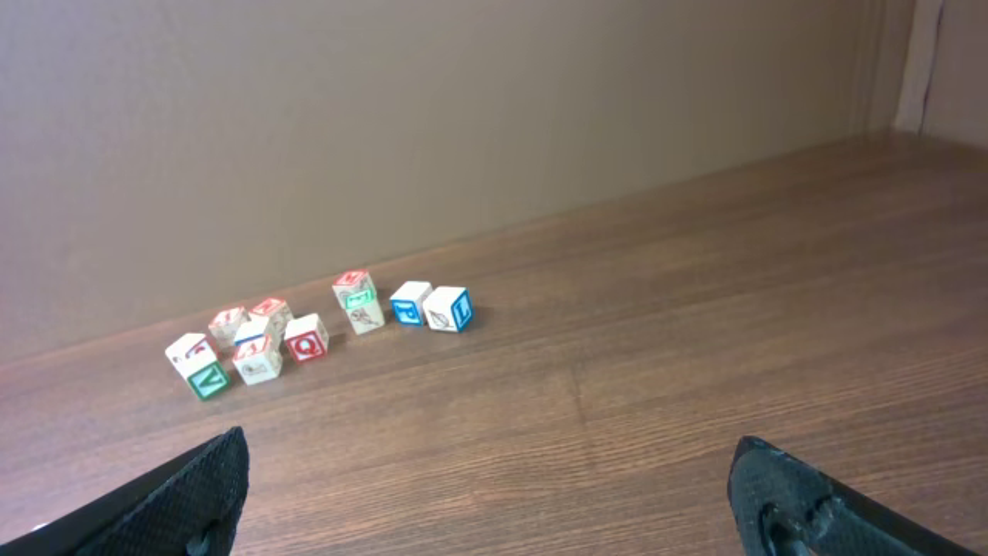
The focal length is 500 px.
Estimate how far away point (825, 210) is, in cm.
47.8
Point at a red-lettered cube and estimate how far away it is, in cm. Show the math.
Location: (306, 337)
Opposite edges: (300, 319), (313, 358)
Span in the image = √((313 - 300)² + (358 - 319)²) = 41 px
Physical span ≈ 3.9 cm
Depth = focal length × physical span / span in the image = 500 × 3.9 / 41 = 47.6 cm
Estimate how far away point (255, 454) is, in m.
0.370
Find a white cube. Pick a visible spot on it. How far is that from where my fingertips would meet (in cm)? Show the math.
Where the fingertips would meet: pixel (488, 460), depth ≈ 9.5 cm
White cube: pixel (255, 357), depth ≈ 44.7 cm
Ahead = object depth - fingertip depth = 44.7 - 9.5 = 35.2 cm
Right of the fingertips ≈ -20.9 cm
Down from the fingertips ≈ 3.8 cm
Total distance = √(ahead² + right² + down²) = √(35.2² + (-20.9)² + 3.8²) = 41.1 cm
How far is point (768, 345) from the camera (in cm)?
34.2
